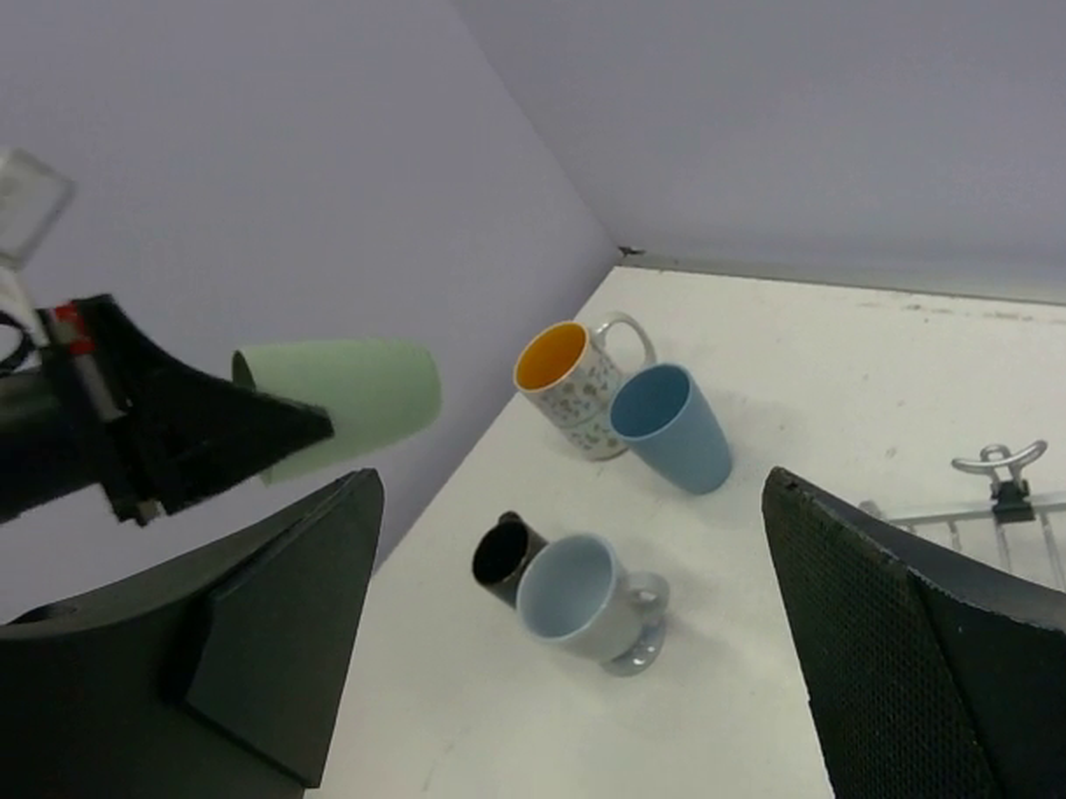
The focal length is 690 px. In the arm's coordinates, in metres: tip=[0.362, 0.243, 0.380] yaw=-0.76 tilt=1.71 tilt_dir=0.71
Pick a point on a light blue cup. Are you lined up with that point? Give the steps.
Light blue cup: at (655, 396)
Spot straight below the gripper: below the image
Gap right in the image ≈ -0.097 m
Gap up in the image ≈ 0.345 m
Image right, in the arm's axes = (cos(yaw), sin(yaw)) = (cos(-0.76), sin(-0.76)) = (0.725, -0.689)
Image up, in the arm's axes = (-sin(yaw), cos(yaw)) = (0.689, 0.725)
Move = gap right * image right + gap up * image up = -0.097 * (0.725, -0.689) + 0.345 * (0.689, 0.725) = (0.167, 0.317) m
Goal = tip + move = (0.362, 0.243) + (0.167, 0.317) = (0.529, 0.560) m
Length of the move = sqrt(0.167^2 + 0.317^2) = 0.358 m
Lined up (within 0.02 m)? 0.358 >= 0.02, so no
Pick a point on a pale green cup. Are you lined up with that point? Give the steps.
Pale green cup: at (375, 386)
Spot straight below the gripper: below the image
Gap right in the image ≈ -0.160 m
Gap up in the image ≈ 0.184 m
Image right, in the arm's axes = (cos(yaw), sin(yaw)) = (cos(-0.76), sin(-0.76)) = (0.725, -0.689)
Image up, in the arm's axes = (-sin(yaw), cos(yaw)) = (0.689, 0.725)
Move = gap right * image right + gap up * image up = -0.160 * (0.725, -0.689) + 0.184 * (0.689, 0.725) = (0.011, 0.244) m
Goal = tip + move = (0.362, 0.243) + (0.011, 0.244) = (0.373, 0.487) m
Length of the move = sqrt(0.011^2 + 0.244^2) = 0.244 m
Lined up (within 0.02 m)? 0.244 >= 0.02, so no
